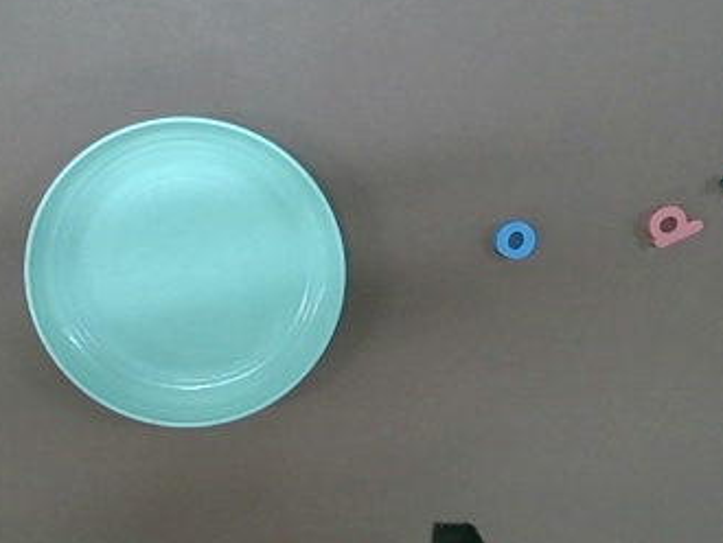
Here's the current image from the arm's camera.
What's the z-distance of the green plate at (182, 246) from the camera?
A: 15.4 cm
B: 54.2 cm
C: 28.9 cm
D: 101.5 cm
B
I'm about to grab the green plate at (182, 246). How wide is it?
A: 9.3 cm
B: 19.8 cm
B
